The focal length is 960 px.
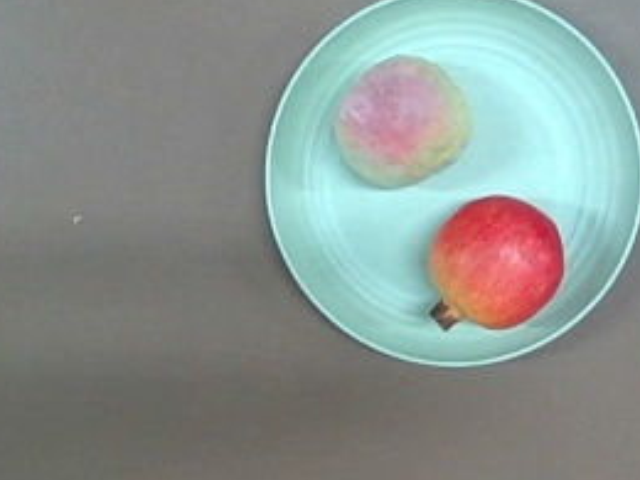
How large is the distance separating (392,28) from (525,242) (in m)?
0.157

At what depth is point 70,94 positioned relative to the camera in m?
0.621

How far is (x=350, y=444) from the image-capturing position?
0.614 metres

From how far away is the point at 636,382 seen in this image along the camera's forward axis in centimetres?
57.8

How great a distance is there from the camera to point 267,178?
577mm

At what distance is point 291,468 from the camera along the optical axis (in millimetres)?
622

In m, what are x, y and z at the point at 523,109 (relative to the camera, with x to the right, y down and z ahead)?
(0.124, -0.080, 0.570)

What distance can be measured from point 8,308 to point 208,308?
0.127 m

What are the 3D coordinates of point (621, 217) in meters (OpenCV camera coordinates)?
(0.182, -0.014, 0.556)

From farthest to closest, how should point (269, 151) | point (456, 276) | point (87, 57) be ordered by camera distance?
1. point (87, 57)
2. point (269, 151)
3. point (456, 276)

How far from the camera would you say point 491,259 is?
1.691 ft

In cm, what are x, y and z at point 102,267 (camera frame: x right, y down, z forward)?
(-13.4, 1.7, 62.9)

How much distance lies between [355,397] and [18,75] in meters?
0.289

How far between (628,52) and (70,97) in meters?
0.345

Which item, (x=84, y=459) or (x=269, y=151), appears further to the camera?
(x=84, y=459)

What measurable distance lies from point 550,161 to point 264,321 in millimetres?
205

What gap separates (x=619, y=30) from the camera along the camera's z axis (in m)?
0.558

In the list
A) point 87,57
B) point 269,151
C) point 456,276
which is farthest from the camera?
point 87,57

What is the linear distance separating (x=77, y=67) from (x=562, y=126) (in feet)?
0.984

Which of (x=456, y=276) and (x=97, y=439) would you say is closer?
(x=456, y=276)

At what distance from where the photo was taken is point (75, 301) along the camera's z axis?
0.634 meters

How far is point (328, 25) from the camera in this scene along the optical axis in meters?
0.590
